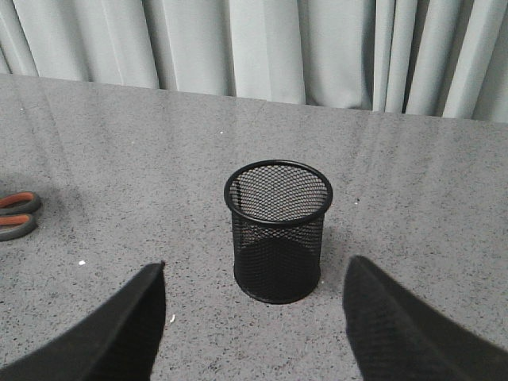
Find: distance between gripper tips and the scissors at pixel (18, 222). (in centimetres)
Distance from the claw tips to the scissors at pixel (18, 222) is estimated at 40.4 centimetres.
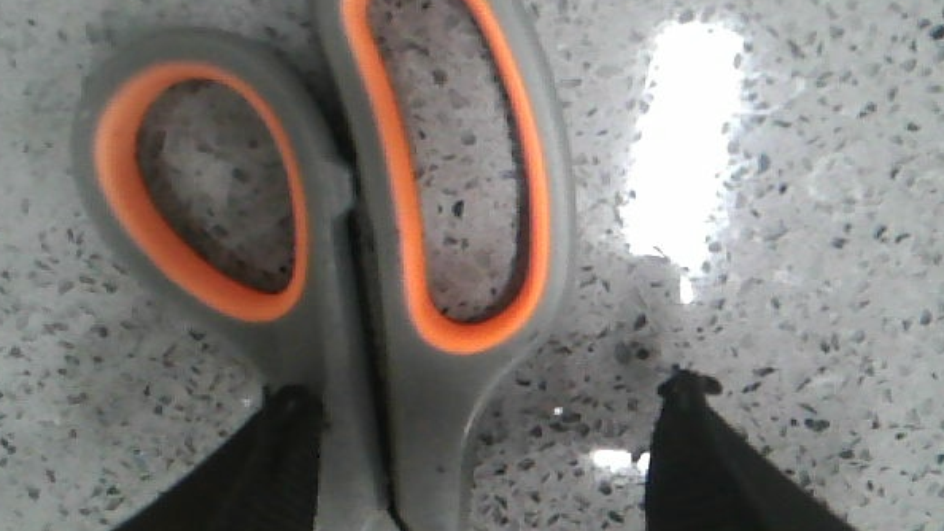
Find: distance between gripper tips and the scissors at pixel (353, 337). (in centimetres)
Distance from the claw tips to the scissors at pixel (353, 337) is estimated at 2.8 centimetres.
